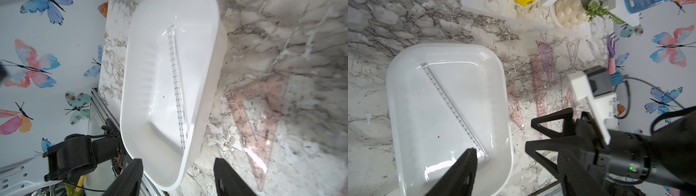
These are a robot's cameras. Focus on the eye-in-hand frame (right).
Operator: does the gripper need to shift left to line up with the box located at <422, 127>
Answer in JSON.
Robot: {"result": true}
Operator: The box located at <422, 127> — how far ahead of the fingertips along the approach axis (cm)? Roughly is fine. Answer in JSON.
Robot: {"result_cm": 11}
